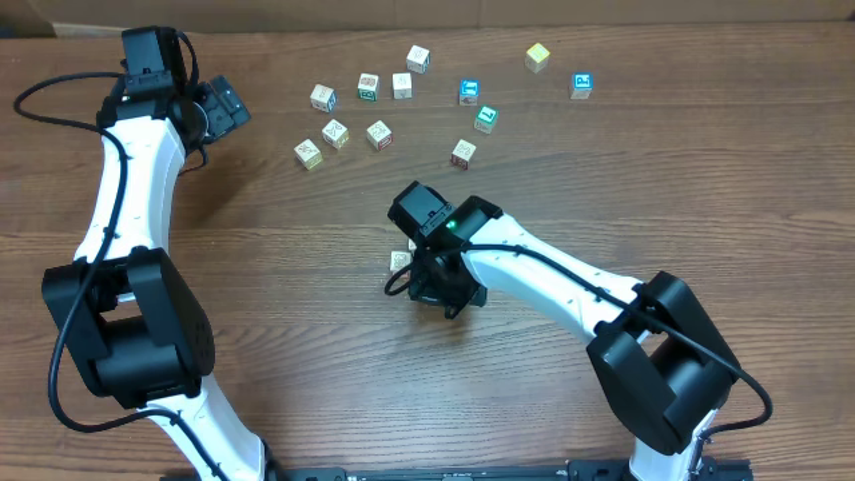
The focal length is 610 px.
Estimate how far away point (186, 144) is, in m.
0.633
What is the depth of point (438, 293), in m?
0.782
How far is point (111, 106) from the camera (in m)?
0.604
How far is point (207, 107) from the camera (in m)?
0.786
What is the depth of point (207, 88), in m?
0.783
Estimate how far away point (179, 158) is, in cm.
60.9
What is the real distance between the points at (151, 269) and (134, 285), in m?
0.018
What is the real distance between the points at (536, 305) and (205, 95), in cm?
50.8
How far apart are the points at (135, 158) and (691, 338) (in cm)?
49.8
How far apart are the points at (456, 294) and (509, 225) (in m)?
0.201
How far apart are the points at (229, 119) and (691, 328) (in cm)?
60.5
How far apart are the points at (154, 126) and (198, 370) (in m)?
0.239
